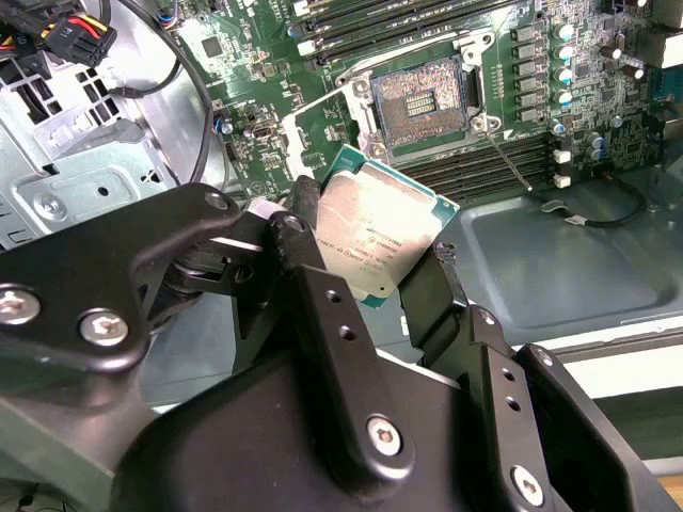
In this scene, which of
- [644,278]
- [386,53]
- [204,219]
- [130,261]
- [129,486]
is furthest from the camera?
[386,53]

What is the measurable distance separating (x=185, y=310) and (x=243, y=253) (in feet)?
0.84

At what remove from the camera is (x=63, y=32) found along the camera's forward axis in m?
0.19

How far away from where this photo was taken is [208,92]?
0.909 feet

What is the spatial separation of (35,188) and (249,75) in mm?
145

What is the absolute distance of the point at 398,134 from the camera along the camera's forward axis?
297mm

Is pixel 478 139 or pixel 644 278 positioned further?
pixel 478 139

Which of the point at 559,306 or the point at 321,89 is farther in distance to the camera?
the point at 321,89

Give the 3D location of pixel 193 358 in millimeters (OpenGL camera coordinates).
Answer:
(-98, -71, -282)

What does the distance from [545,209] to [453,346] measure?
232 mm

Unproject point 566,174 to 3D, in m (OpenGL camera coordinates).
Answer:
(0.161, 0.057, -0.298)

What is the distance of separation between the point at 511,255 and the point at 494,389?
0.22 m

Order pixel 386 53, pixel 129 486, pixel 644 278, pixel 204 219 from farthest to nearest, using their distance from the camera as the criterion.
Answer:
pixel 386 53 > pixel 644 278 > pixel 204 219 > pixel 129 486

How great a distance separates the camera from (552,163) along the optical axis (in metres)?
0.30

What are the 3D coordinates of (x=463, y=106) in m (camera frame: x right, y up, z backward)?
(0.083, 0.100, -0.283)

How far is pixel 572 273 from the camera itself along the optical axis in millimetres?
256

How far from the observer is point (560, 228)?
0.29 m

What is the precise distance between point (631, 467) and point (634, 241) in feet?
0.72

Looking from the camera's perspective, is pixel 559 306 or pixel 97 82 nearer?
pixel 559 306

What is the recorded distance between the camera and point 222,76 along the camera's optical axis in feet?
0.92

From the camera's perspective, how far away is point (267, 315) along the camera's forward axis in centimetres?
9.7

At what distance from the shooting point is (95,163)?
230 mm

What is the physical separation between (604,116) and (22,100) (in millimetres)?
357
